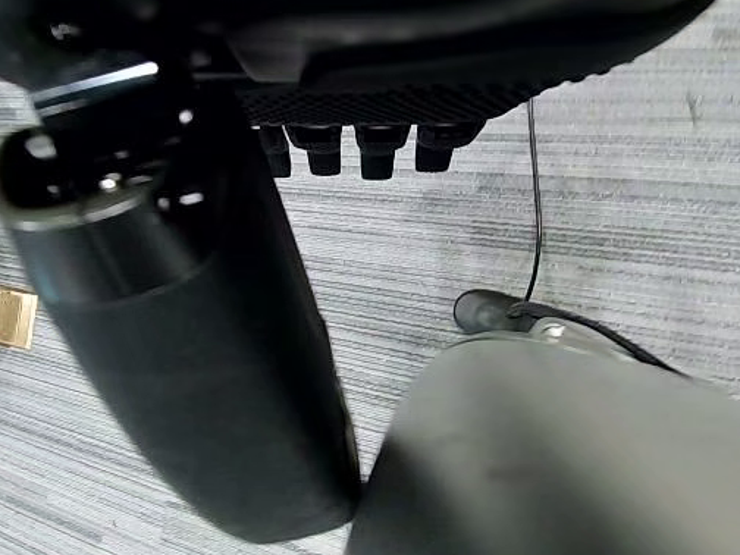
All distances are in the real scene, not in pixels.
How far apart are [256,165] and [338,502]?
0.069 m

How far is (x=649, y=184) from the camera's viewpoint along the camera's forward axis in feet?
1.834

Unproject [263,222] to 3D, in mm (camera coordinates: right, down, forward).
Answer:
(-16, -8, 65)

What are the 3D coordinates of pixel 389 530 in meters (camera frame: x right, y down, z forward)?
(0.004, 0.052, 0.092)

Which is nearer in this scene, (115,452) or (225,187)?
(225,187)

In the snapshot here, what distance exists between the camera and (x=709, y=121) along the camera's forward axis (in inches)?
21.42

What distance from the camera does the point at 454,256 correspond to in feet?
2.041

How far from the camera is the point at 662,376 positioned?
143mm

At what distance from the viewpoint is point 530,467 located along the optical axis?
98mm

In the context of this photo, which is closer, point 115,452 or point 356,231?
point 356,231

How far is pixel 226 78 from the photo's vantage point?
2.41 inches

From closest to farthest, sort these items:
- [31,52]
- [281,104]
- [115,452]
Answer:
[31,52] < [281,104] < [115,452]

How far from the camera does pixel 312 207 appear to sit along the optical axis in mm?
693

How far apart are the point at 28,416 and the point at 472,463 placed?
104.2 cm

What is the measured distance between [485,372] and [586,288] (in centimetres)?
49.9

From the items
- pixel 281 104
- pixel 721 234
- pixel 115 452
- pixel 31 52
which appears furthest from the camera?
pixel 115 452

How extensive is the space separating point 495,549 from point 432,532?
0.012 meters

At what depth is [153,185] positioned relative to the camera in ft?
0.172

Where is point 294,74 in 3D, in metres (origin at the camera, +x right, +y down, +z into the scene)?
(-0.010, -0.028, 0.060)

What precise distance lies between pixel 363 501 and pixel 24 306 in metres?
1.034

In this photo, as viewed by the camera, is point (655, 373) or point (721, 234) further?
point (721, 234)

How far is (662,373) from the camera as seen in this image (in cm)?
14.6

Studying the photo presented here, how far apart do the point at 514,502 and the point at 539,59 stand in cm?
8.0
